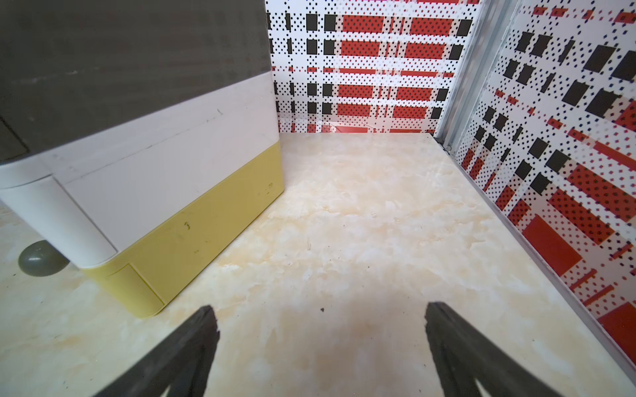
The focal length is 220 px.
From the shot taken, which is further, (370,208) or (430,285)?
(370,208)

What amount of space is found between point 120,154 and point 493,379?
7.84 inches

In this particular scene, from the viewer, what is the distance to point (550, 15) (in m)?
0.28

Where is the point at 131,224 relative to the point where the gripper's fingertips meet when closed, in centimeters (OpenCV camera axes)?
(-13.0, -3.2, 5.6)

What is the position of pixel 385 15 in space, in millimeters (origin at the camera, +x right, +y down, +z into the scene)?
(108, -279, 368)

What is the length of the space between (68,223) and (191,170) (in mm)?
74

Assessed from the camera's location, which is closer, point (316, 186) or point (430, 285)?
point (430, 285)

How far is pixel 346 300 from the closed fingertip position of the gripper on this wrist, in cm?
12.0

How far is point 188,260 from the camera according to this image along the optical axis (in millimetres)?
201

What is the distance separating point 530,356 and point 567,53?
1.038ft

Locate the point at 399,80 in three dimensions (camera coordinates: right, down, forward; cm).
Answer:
(15.1, -20.4, 42.3)

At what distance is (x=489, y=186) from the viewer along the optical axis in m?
0.39

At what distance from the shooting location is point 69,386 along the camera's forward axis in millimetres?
160

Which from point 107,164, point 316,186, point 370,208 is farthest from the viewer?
point 316,186

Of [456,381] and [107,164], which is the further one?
[107,164]

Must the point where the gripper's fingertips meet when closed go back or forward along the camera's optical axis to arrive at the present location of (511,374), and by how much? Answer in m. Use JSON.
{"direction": "back", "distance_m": 0.033}

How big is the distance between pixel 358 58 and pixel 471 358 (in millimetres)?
434

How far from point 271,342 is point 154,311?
0.344 ft

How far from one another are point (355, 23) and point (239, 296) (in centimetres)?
41.8

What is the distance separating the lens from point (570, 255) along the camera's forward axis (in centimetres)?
26.7

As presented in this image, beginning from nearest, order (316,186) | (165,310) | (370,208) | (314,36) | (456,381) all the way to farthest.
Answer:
(456,381)
(165,310)
(370,208)
(316,186)
(314,36)

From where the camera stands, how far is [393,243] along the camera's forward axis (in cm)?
25.3

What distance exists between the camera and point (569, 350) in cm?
17.9

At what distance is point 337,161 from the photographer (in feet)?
1.22

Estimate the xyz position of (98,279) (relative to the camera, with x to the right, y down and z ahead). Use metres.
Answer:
(-0.150, 0.053, 0.151)

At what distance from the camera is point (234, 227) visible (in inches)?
9.53

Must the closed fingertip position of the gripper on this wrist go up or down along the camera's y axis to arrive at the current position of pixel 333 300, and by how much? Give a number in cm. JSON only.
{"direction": "down", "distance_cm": 4.0}
